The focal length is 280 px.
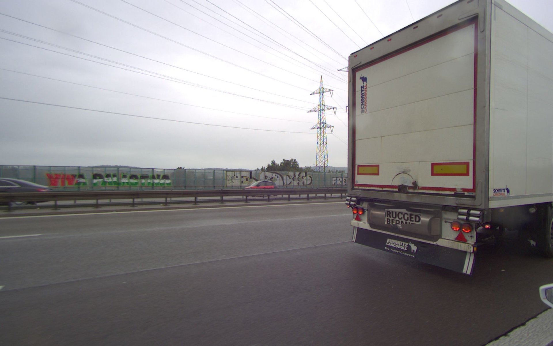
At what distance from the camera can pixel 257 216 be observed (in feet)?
30.5

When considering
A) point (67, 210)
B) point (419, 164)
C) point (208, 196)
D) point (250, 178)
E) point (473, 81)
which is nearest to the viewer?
point (419, 164)

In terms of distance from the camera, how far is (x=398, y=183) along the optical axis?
3.55m

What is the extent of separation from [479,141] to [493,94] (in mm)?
725

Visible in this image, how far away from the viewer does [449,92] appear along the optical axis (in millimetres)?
3378

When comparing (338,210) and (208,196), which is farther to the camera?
(208,196)

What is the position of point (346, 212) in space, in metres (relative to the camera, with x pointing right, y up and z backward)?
(1.03, -0.53, -4.26)

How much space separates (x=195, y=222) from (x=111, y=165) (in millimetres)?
25918

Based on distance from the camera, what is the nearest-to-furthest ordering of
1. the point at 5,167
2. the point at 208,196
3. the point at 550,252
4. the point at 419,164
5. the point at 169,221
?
the point at 419,164 < the point at 550,252 < the point at 169,221 < the point at 208,196 < the point at 5,167

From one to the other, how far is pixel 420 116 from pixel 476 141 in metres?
1.03

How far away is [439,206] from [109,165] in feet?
105

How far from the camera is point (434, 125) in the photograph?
3355mm

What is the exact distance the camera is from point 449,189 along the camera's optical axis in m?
3.44

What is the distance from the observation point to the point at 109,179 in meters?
29.0

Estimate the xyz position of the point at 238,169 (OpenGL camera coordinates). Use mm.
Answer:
(-5139, 667, -36113)

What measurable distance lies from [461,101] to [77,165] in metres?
32.6

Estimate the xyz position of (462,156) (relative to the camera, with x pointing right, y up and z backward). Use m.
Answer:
(2.29, 0.22, -3.53)

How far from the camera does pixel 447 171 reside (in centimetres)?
348

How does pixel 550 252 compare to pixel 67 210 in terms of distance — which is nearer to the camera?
pixel 550 252

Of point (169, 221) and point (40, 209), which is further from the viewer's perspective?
point (40, 209)

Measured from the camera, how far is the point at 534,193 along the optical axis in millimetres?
4688

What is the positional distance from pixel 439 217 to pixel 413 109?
4.12ft

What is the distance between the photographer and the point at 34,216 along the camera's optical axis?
8.57 m
